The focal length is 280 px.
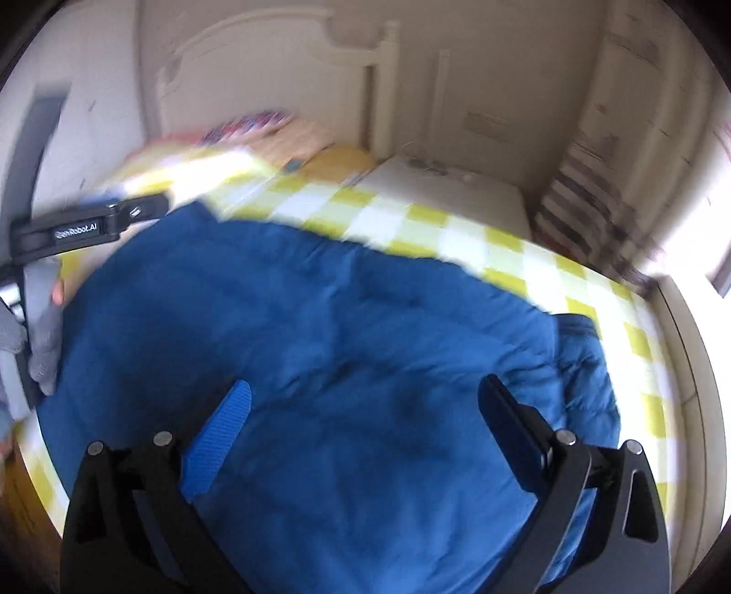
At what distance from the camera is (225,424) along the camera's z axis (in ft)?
0.274

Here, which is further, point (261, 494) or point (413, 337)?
point (413, 337)

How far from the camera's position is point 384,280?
206 mm

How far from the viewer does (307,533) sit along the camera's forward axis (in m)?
0.086

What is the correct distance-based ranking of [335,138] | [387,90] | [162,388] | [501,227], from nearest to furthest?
1. [162,388]
2. [501,227]
3. [387,90]
4. [335,138]

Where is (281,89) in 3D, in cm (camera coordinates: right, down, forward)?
(-35.8, -90.2, 92.1)

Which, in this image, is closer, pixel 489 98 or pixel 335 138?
pixel 489 98

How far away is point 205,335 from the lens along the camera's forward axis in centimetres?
15.7

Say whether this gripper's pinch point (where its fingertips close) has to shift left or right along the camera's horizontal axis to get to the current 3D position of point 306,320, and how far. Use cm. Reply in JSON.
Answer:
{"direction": "left", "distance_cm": 3.9}

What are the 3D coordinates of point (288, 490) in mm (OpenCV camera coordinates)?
(-33, 81, 99)

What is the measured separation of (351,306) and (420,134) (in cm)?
98.1

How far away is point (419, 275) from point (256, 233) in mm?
152

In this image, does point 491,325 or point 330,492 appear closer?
point 330,492

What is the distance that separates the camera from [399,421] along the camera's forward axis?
12.7 centimetres

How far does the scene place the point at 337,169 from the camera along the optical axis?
2.823 ft

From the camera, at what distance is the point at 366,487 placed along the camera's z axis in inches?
4.07

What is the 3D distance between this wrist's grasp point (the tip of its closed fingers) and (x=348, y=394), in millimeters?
16

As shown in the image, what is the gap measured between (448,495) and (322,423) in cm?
6.9

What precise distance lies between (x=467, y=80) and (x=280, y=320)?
1024 mm

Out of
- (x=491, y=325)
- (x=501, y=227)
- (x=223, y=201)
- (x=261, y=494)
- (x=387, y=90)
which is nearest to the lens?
(x=261, y=494)

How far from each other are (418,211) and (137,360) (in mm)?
373

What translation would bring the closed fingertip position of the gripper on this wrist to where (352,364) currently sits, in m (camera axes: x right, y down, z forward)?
(-0.008, -0.002, 0.024)

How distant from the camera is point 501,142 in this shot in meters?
0.816

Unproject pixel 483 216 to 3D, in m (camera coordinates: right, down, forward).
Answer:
(0.323, -0.230, 0.699)

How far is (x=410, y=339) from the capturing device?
0.568ft

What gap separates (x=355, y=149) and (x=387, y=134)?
0.138 meters

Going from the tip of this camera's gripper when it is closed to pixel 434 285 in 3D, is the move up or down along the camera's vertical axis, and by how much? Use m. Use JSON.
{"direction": "up", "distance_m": 0.047}
